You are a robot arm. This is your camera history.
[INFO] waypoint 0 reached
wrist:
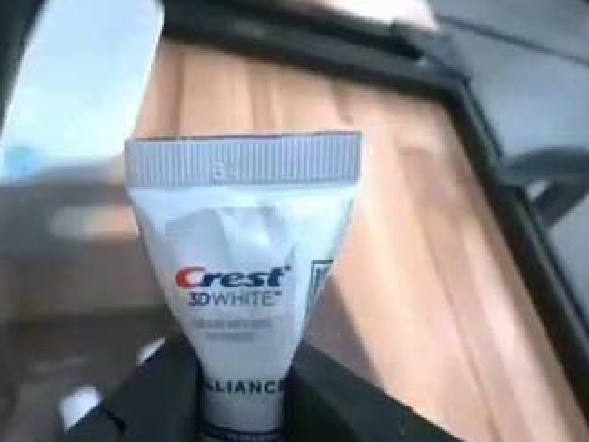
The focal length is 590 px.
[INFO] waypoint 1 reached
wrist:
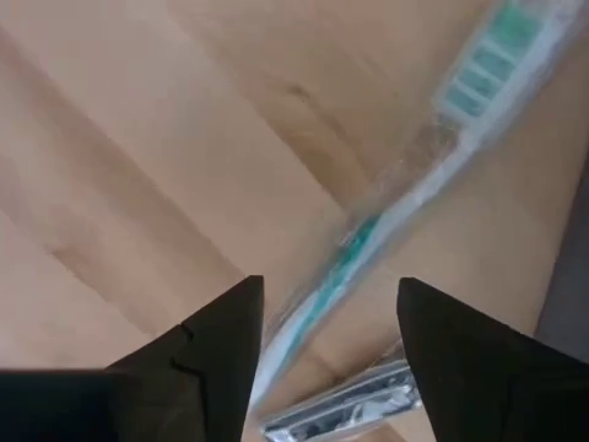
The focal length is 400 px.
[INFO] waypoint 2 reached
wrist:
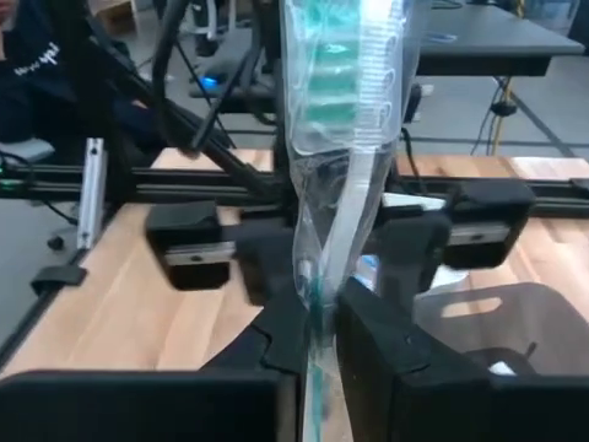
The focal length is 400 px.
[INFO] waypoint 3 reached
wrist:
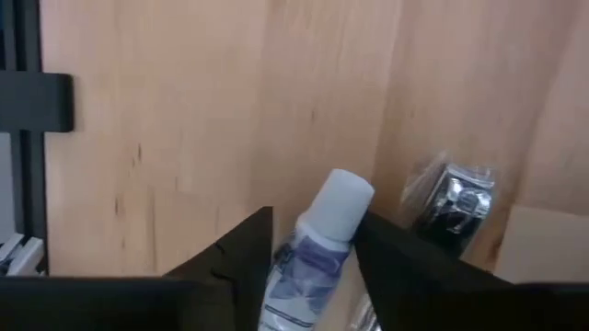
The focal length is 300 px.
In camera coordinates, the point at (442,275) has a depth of 6 centimetres.
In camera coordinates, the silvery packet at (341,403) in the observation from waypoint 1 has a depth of 16 centimetres.
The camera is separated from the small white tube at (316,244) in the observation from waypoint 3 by 9 centimetres.
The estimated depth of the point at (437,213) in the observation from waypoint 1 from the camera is 13 centimetres.
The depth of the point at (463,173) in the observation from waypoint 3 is 9 centimetres.
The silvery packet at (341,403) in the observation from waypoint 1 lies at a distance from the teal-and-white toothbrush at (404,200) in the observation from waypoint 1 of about 9 centimetres.
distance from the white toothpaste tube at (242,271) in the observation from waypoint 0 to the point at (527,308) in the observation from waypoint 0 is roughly 35 centimetres
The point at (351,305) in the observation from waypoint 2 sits 9 centimetres from the camera.
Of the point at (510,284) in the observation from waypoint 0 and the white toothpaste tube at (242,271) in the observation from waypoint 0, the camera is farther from the point at (510,284) in the observation from waypoint 0.
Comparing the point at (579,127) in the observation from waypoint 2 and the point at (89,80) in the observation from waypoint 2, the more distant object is the point at (579,127) in the observation from waypoint 2.
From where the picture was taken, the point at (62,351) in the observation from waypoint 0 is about 25 centimetres away.
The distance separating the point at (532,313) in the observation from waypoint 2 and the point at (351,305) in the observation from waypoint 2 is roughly 35 centimetres.
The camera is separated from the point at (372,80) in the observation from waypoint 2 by 10 centimetres.
